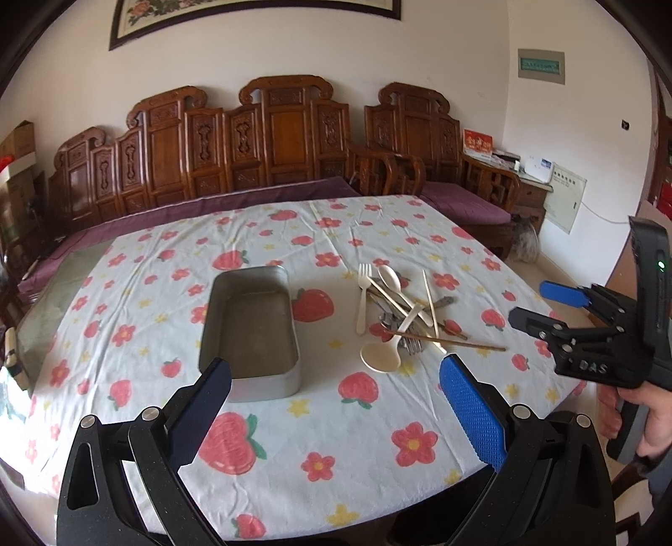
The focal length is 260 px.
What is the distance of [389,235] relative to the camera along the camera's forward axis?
626 mm

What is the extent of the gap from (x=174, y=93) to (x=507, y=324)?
1.713 m

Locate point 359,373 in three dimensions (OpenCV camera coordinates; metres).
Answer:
(0.031, 0.114, 0.321)

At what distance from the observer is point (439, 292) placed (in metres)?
0.455

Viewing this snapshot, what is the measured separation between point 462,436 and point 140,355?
0.468 metres

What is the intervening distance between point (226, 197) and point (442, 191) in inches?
45.15

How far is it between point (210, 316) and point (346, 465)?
26.2 centimetres

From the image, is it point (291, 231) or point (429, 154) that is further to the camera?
point (429, 154)

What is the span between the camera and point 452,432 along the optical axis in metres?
0.250

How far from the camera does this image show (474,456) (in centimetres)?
22.1

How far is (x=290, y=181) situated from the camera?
132.9cm

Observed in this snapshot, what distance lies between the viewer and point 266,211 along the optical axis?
2.373 ft

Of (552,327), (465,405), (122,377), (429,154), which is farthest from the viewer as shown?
(429,154)

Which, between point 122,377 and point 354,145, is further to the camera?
point 354,145

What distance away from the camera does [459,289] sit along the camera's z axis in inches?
18.26

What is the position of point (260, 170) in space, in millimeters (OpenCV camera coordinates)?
(-408, -624, 1256)

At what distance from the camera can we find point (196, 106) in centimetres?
99.6

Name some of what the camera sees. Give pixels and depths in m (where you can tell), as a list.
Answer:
- table (294, 462): 0.226 m
- empty grey metal tin (252, 332): 0.369 m
- carved wooden bench (272, 138): 1.202 m
- bare glass strip (54, 294)
